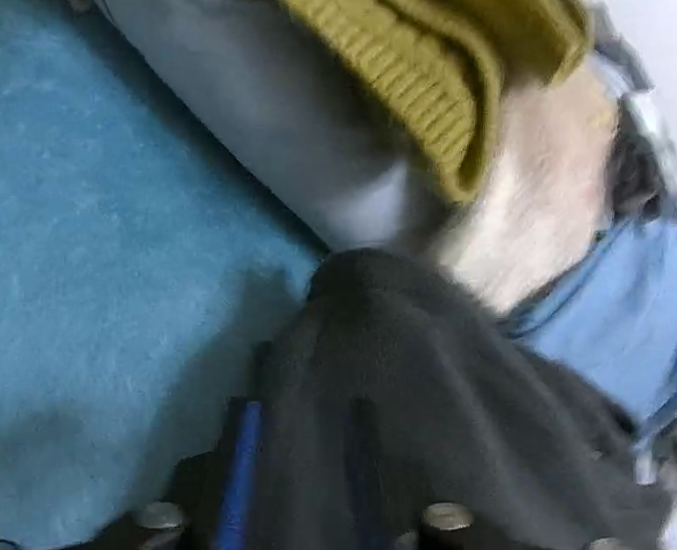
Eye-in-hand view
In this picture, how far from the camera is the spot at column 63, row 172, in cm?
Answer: 16 cm.
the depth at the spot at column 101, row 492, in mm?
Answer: 143 mm.
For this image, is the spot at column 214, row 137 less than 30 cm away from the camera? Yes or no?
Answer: Yes.
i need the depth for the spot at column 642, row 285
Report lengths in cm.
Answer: 32 cm.
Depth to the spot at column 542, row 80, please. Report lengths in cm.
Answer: 20 cm.
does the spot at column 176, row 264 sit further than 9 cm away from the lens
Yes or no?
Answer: Yes.
